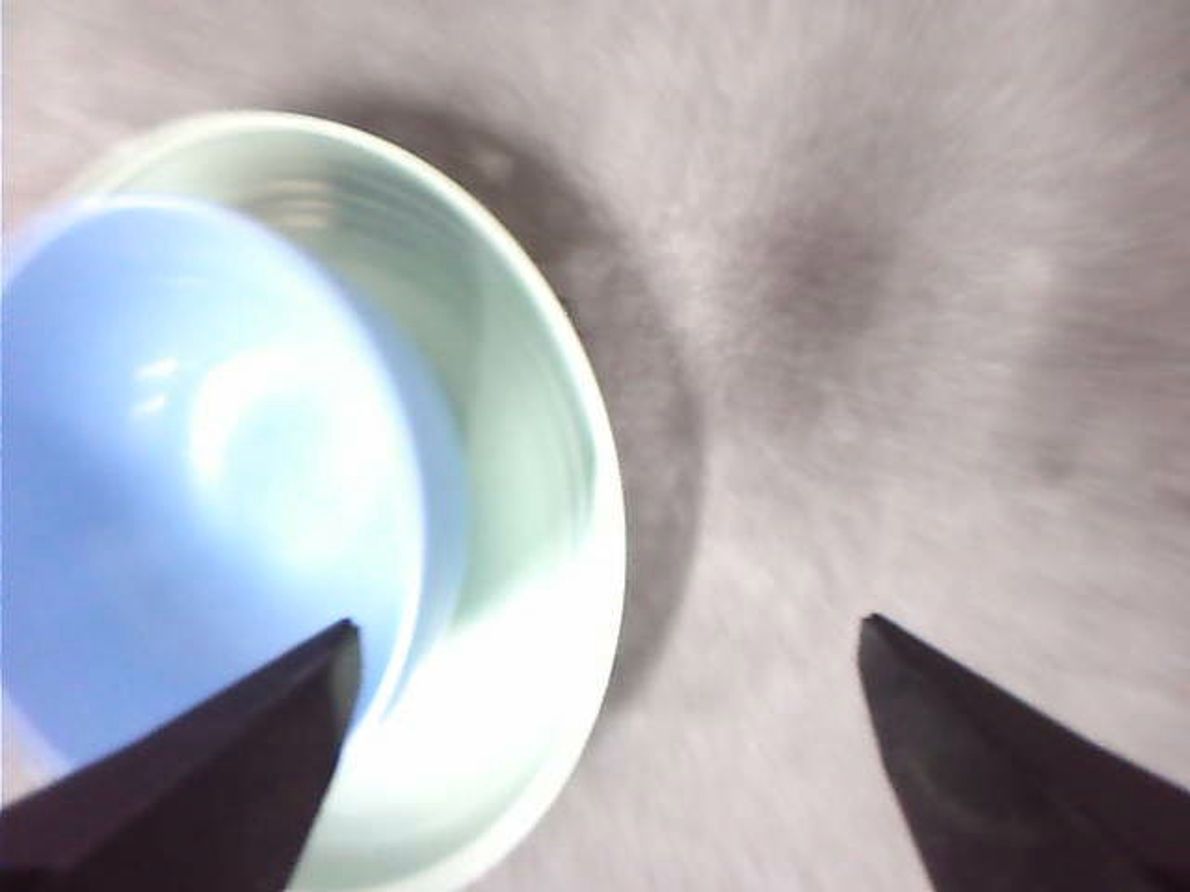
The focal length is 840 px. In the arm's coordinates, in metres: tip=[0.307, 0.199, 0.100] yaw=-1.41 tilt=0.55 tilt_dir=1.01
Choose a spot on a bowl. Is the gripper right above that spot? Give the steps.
Bowl: at (439, 788)
Spot straight below the gripper: (743, 573)
Offset right in the image ≈ -0.071 m
Offset up in the image ≈ -0.057 m
Image right, in the arm's axes = (cos(yaw), sin(yaw)) = (cos(-1.41), sin(-1.41)) = (0.160, -0.987)
Image up, in the arm's axes = (-sin(yaw), cos(yaw)) = (0.987, 0.160)
Move = offset right × image right + offset up × image up = -0.071 × (0.160, -0.987) + (-0.057) × (0.987, 0.160) = (-0.068, 0.061) m
New position = tip + move = (0.307, 0.199) + (-0.068, 0.061) = (0.239, 0.260) m
Distance to move = √((-0.068)² + 0.061²) = 0.091 m
Lined up (within 0.02 m)? 0.091 ≥ 0.02, so no
